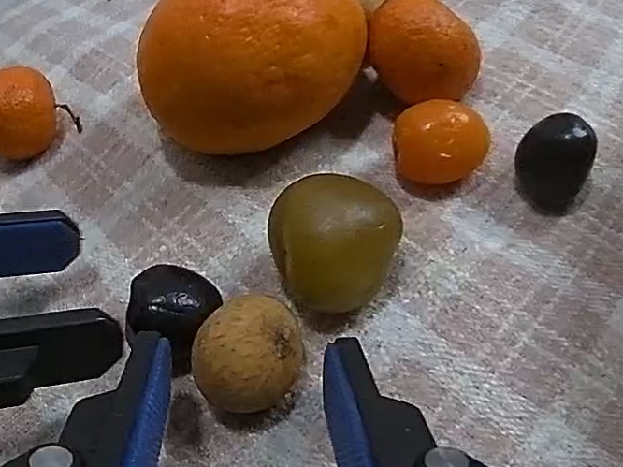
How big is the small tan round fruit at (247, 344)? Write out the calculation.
Actual size ~ 2.7 cm
Opposite edges: (247, 295), (247, 413)
Size in pixels = 413 - 295 = 118 px
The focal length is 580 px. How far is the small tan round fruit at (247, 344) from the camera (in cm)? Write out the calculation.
Distance from the camera = focal length * actual size / size in pixels = 580 * 2.7 / 118 = 13.3 cm
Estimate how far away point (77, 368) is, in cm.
12.5
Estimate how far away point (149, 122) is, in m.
0.213
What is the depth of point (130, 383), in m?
0.102
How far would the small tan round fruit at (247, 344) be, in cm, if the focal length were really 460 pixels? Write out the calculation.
Distance from the camera = focal length * actual size / size in pixels = 460 * 2.7 / 118 = 10.5 cm
